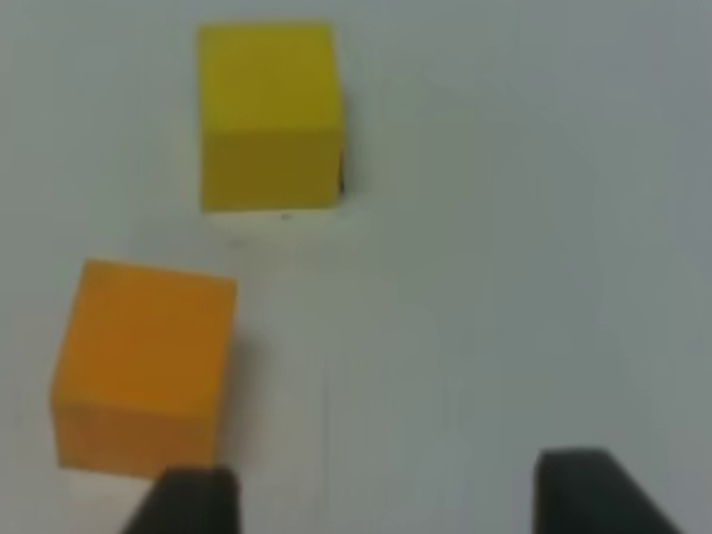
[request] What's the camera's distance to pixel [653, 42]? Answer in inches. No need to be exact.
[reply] 19 inches
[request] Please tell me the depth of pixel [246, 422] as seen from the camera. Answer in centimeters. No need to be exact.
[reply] 39 centimeters
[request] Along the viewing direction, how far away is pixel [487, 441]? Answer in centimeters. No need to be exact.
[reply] 39 centimeters
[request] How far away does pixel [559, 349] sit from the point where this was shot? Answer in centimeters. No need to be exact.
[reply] 41 centimeters
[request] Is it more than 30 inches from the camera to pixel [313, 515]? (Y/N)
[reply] N
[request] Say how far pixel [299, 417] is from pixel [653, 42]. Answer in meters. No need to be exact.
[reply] 0.19 meters
